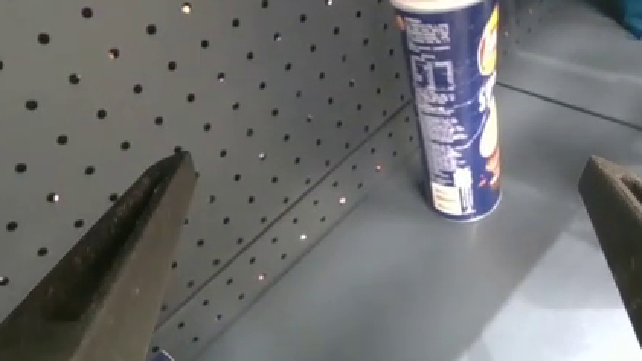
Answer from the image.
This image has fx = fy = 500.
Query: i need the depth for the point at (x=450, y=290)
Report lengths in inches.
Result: Approx. 15.3 inches.
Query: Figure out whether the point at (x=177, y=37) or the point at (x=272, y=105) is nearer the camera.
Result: The point at (x=177, y=37).
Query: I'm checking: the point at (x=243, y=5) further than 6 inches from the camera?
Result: Yes.
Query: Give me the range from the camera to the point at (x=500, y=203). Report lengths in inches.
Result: Approx. 17.0 inches.
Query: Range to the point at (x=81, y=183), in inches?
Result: Approx. 11.7 inches.
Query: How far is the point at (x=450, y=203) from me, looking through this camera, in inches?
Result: Approx. 16.5 inches.
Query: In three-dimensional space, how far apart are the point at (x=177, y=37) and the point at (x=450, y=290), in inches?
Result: Approx. 10.6 inches.
